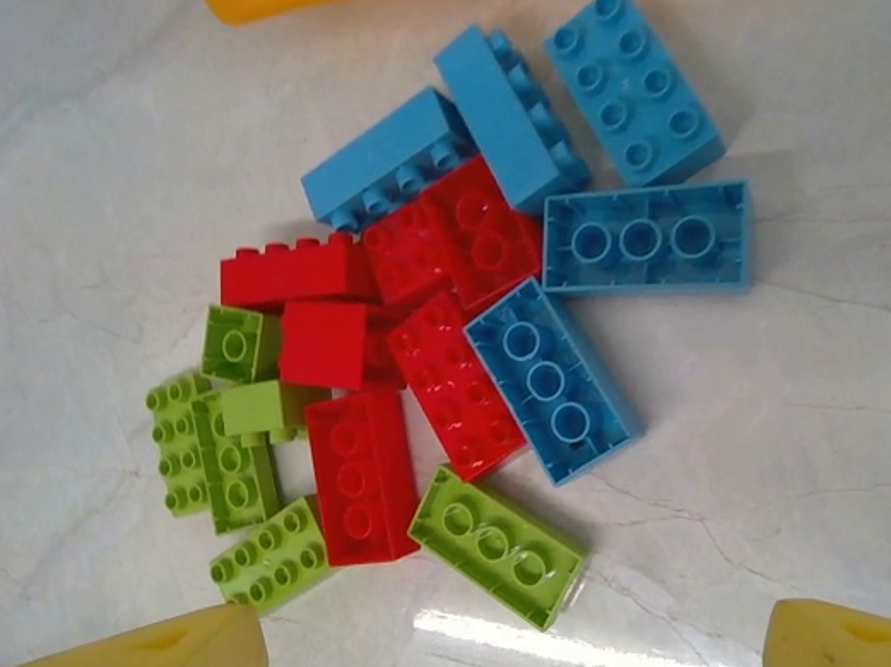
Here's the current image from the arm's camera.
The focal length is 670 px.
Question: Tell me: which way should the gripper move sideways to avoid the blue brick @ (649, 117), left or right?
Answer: left

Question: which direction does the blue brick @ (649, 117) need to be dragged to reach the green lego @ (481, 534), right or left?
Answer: left

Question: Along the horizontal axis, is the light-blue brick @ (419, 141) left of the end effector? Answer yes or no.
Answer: yes

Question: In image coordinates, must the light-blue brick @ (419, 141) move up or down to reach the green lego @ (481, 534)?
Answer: down

